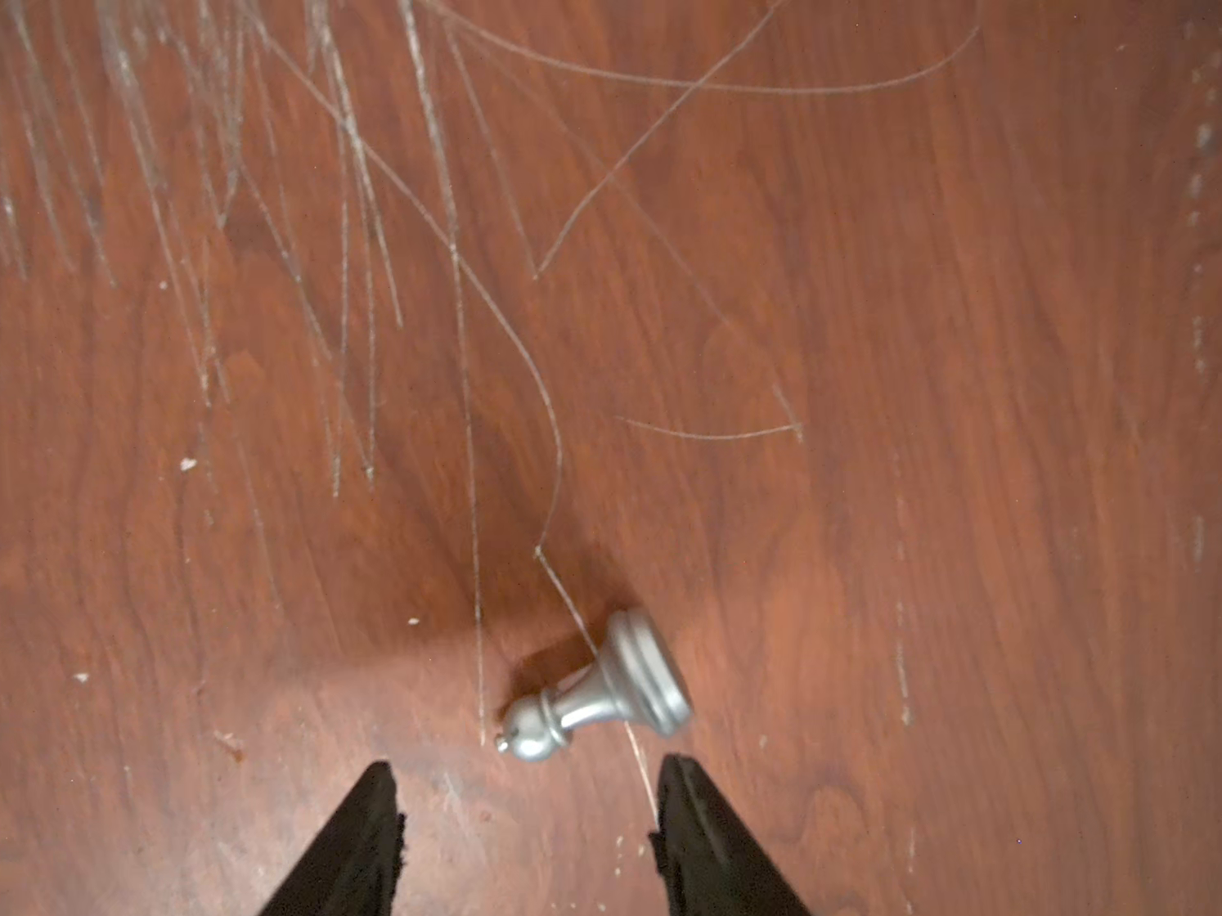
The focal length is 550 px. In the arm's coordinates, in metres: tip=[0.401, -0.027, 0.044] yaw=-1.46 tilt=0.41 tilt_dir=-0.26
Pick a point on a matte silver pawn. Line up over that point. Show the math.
Matte silver pawn: pixel (631, 686)
Going straight down, the gripper lands at: (522, 718)
Gap right in the image ≈ 0.025 m
Gap up in the image ≈ 0.005 m
Image right, in the arm's axes = (cos(yaw), sin(yaw)) = (cos(-1.46), sin(-1.46)) = (0.111, -0.994)
Image up, in the arm's axes = (-sin(yaw), cos(yaw)) = (0.994, 0.111)
Move = gap right × image right + gap up × image up = 0.025 × (0.111, -0.994) + 0.005 × (0.994, 0.111) = (0.008, -0.024) m
Target = tip + move = (0.401, -0.027) + (0.008, -0.024) = (0.409, -0.051) m
Length of the move = √(0.008² + (-0.024)²) = 0.025 m
Lined up already (within 0.02 m)? 0.025 ≥ 0.02, so no
